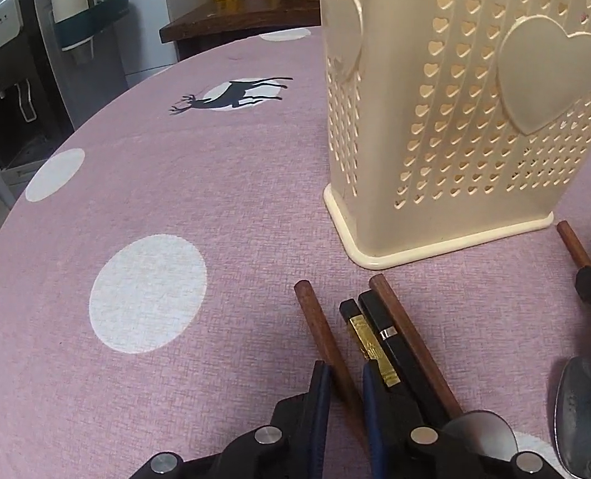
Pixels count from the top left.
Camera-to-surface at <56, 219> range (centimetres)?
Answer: 20.9cm from the camera.
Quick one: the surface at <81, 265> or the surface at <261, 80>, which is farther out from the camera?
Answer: Probably the surface at <261, 80>.
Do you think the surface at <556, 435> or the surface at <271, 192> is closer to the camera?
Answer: It's the surface at <556, 435>.
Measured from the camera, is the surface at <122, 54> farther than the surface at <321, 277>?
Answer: yes
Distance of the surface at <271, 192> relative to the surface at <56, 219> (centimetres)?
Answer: 16.6cm
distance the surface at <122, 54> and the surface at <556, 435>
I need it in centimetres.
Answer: 101.8cm or so.
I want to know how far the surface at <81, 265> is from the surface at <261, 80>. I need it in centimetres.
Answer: Just about 23.0cm.
